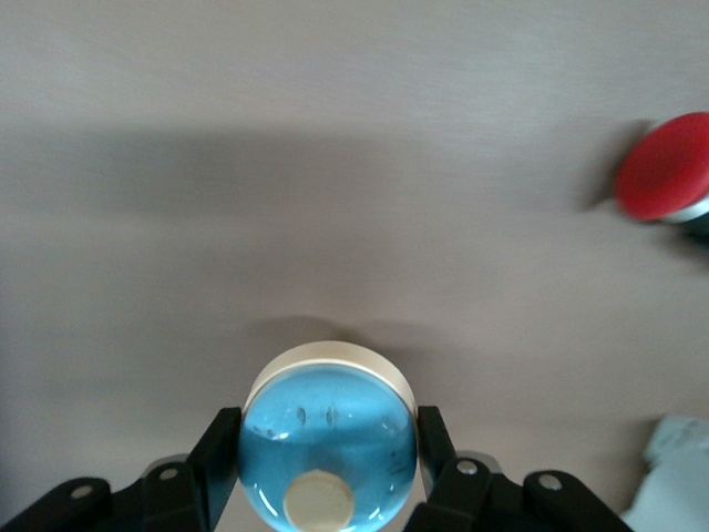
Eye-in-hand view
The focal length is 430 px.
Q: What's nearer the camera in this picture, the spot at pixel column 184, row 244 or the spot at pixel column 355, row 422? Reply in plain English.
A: the spot at pixel column 355, row 422
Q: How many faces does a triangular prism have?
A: Five faces
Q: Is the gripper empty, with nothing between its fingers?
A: No, it isn't empty
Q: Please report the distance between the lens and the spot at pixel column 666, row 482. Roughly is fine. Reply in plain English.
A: 0.18m, roughly.
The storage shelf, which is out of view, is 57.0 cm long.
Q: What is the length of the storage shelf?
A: 57.0 cm
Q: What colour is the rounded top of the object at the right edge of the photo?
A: The rounded top is red.
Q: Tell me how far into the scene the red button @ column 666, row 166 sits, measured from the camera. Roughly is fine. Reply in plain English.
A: 0.14m from the camera.
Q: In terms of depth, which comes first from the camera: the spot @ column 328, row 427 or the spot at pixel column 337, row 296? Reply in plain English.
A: That would be the spot @ column 328, row 427.
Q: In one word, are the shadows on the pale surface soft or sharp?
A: Soft
